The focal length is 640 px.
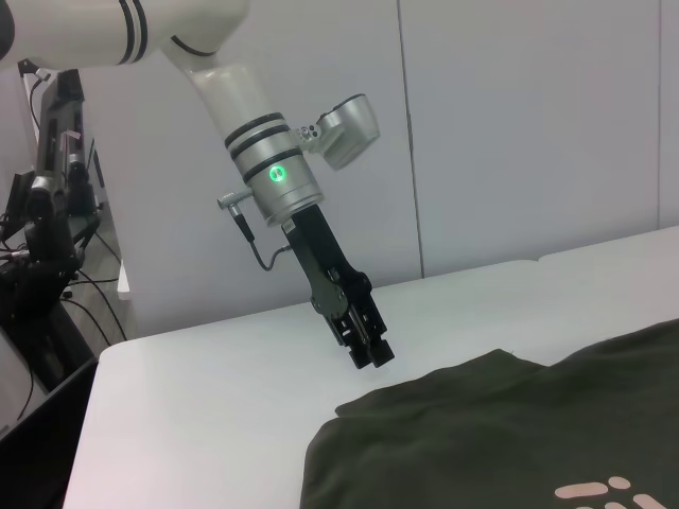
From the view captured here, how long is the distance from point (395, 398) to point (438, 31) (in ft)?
1.652

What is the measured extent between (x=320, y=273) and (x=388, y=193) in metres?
0.366

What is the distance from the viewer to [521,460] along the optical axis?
18.53 inches

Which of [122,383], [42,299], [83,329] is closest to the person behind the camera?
[122,383]

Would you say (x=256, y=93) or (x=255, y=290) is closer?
(x=256, y=93)

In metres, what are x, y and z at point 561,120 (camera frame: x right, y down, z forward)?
(0.307, -0.195, 0.920)

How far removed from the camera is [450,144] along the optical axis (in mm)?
894

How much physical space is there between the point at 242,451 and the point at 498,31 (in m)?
0.634

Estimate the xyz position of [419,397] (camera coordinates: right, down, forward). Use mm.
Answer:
(67, 127, 583)

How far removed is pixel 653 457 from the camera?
18.03 inches

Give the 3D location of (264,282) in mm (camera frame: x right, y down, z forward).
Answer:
(-113, 35, 893)

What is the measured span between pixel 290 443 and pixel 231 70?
1.062 feet

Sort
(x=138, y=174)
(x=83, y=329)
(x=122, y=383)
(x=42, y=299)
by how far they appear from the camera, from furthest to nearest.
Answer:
(x=83, y=329), (x=42, y=299), (x=138, y=174), (x=122, y=383)

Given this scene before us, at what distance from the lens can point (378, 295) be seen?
2.856ft

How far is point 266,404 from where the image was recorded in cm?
62.2

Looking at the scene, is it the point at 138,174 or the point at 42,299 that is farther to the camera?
the point at 42,299

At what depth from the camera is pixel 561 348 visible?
2.150 feet

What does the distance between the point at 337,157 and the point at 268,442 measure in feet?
0.878

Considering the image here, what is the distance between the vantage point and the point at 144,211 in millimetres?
833

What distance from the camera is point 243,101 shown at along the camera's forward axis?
0.550 m

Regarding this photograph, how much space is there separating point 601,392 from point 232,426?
32.4 centimetres

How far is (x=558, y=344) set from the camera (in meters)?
0.664
